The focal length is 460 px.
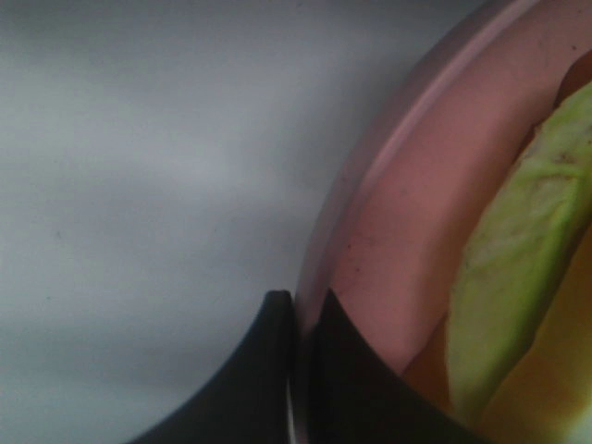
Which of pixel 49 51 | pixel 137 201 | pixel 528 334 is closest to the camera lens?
pixel 528 334

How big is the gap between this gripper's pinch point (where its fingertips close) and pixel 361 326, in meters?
0.020

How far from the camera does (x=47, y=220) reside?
190mm

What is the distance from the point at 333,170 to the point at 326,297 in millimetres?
132

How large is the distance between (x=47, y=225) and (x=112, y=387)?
8.3 cm

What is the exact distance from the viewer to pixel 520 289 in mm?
123

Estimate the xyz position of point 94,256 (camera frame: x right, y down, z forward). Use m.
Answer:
(-0.086, 0.022, 0.200)

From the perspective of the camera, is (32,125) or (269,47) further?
(269,47)

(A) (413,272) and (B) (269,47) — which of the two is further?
(B) (269,47)

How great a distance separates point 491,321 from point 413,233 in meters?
0.031

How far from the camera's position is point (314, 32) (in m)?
0.211

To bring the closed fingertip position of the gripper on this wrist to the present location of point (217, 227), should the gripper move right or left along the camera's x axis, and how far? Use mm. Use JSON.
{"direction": "left", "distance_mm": 37}

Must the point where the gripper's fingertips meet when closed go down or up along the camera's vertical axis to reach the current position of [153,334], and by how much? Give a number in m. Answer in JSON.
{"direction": "down", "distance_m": 0.030}

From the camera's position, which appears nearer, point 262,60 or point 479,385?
point 479,385

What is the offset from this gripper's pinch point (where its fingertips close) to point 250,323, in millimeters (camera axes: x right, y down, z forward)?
(-24, 30, 117)

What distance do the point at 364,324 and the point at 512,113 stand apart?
0.068 meters

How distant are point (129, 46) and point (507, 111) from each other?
5.60 inches

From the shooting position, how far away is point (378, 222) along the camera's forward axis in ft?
0.391

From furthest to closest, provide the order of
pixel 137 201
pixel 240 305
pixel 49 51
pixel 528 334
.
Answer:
pixel 240 305 > pixel 137 201 > pixel 49 51 > pixel 528 334

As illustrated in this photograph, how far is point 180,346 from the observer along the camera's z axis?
0.226 meters

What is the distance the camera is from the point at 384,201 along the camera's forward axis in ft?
0.385

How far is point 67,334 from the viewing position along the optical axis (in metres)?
0.204

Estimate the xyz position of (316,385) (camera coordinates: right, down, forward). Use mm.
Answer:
(4, 35, 89)

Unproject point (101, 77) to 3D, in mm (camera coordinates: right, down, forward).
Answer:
(-77, -50, 184)

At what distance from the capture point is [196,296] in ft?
0.730

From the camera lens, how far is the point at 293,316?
10.3 centimetres

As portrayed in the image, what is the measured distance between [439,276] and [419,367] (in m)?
0.029
